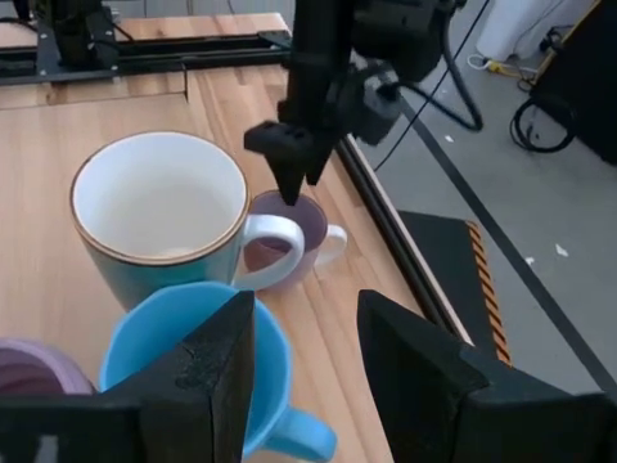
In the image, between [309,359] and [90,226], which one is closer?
[90,226]

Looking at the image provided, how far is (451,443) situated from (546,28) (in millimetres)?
3097

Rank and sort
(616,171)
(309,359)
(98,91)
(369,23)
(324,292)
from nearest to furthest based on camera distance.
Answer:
(369,23) < (309,359) < (324,292) < (98,91) < (616,171)

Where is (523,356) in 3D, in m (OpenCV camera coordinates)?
(0.710, 0.416, 1.448)

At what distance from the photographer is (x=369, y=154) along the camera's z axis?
1.912 m

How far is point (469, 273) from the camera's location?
158.3 cm

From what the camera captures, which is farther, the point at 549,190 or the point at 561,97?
the point at 561,97

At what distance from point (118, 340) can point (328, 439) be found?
112mm

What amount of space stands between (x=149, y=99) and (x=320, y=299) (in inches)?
11.65

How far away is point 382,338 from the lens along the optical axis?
0.289ft

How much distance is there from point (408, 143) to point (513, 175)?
499 mm

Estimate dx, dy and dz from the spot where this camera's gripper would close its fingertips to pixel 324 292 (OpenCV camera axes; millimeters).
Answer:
(17, 55, 401)

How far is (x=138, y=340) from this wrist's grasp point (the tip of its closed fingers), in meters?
0.139

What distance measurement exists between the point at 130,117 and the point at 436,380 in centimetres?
42.9

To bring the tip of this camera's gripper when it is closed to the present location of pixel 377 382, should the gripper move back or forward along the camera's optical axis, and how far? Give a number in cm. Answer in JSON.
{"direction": "back", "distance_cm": 1.7}

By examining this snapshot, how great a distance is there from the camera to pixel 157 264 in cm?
19.8

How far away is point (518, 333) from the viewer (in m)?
1.499

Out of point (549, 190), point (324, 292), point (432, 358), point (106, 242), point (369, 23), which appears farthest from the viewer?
point (549, 190)

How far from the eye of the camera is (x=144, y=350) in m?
0.215

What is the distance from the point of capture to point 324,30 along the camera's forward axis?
0.356 meters

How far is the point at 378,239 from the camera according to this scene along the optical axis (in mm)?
575

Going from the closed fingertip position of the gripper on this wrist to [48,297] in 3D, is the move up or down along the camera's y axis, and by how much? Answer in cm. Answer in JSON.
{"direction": "down", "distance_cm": 3.0}

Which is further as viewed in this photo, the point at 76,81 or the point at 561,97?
the point at 561,97

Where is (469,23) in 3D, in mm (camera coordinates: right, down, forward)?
(1047, -1357, 2831)

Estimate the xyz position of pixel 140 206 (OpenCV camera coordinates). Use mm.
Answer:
(-91, -14, 222)

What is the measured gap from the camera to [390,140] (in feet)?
6.533

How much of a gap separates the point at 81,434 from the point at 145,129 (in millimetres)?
422
